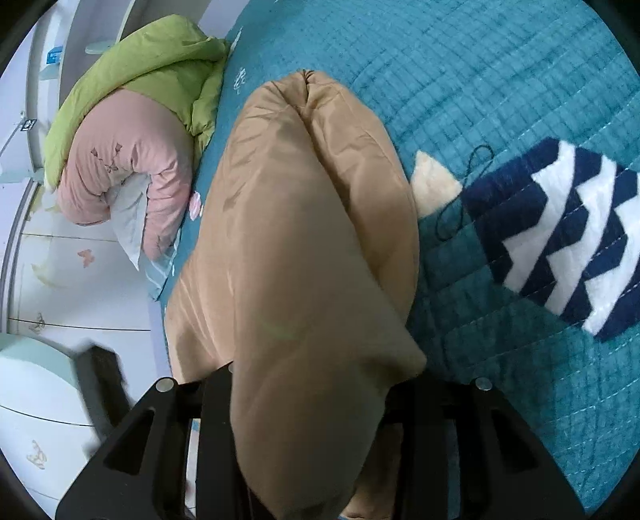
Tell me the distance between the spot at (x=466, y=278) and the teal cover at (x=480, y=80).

Roughly 0.094 metres.

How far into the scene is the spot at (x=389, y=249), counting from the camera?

Roughly 0.104 metres.

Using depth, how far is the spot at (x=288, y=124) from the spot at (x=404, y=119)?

Roughly 0.066 metres.

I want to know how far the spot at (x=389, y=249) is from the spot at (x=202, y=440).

Roughly 0.099 metres.

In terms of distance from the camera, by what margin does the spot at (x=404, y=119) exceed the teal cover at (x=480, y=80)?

Roughly 0.036 metres.

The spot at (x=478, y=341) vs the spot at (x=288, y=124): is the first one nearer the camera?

Yes.

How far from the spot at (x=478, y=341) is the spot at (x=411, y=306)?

Roughly 0.036 metres.

